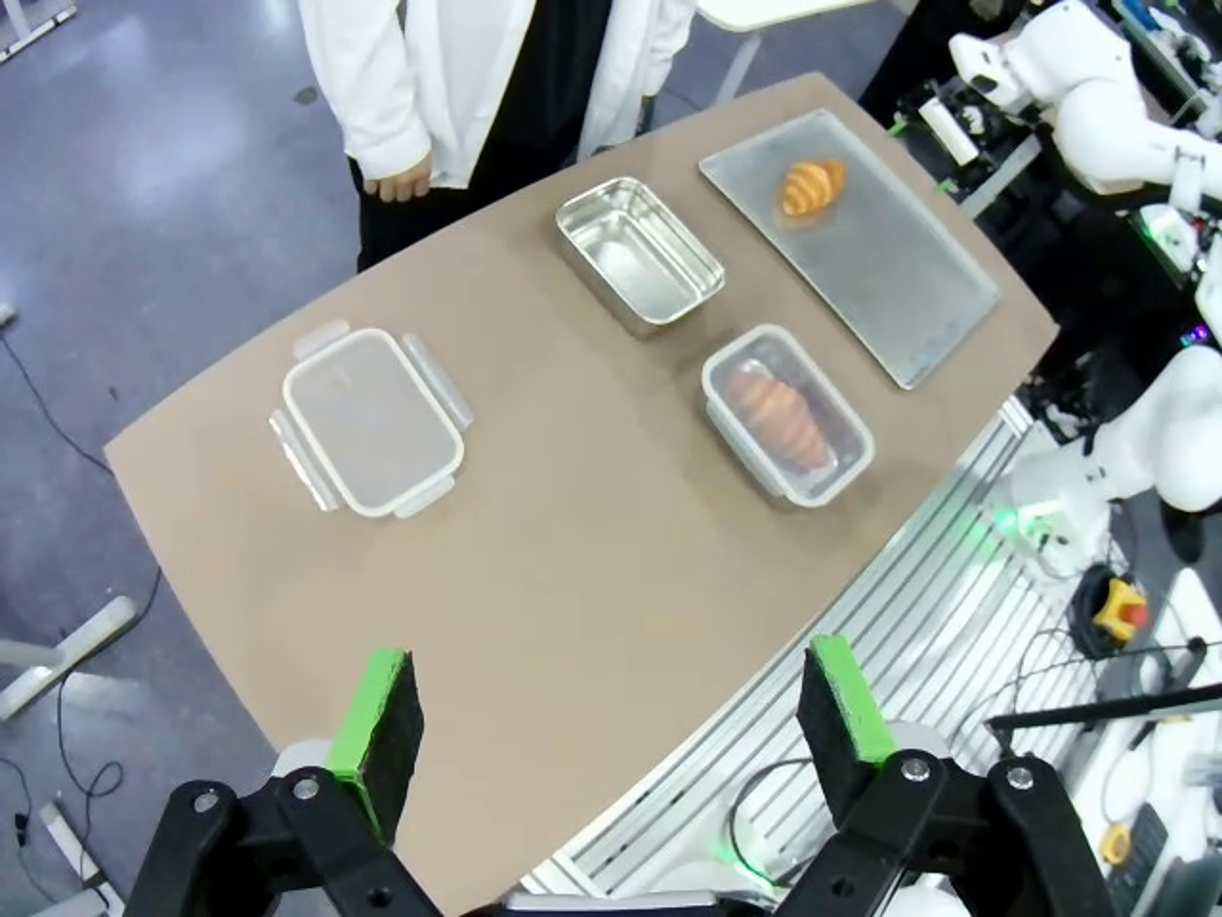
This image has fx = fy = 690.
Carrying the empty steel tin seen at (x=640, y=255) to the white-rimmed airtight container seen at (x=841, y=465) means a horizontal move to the right in the frame.
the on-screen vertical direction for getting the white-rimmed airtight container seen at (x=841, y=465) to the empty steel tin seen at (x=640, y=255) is up
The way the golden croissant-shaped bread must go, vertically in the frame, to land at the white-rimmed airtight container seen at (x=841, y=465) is down.
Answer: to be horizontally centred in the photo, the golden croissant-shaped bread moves left.
